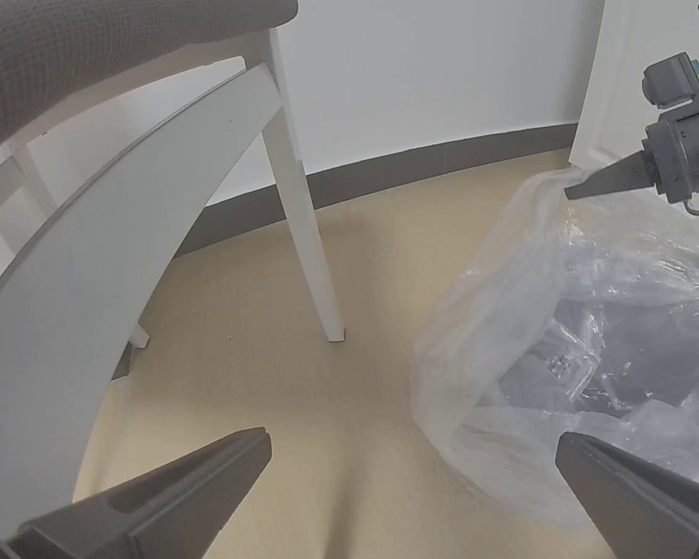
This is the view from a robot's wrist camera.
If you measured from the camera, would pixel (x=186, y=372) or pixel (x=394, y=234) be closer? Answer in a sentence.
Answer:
Pixel (x=186, y=372) and pixel (x=394, y=234) differ in depth, and the closer of them is pixel (x=186, y=372).
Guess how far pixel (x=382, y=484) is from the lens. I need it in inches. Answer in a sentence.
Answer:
Looking through the camera, pixel (x=382, y=484) is about 13.4 in away.
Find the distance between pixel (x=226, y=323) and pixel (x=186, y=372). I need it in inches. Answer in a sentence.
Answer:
In the real scene, pixel (x=226, y=323) and pixel (x=186, y=372) are separated by 4.3 in, point to point.
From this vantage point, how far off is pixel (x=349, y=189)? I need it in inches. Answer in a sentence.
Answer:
Pixel (x=349, y=189) sits 30.2 in from the camera.
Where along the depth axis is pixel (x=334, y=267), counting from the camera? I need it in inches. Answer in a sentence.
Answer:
Pixel (x=334, y=267) has a depth from the camera of 24.2 in.
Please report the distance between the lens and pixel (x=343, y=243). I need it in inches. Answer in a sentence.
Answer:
Measured from the camera, pixel (x=343, y=243) is 26.0 in away.
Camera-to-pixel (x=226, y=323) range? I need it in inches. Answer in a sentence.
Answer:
Looking through the camera, pixel (x=226, y=323) is about 21.7 in away.
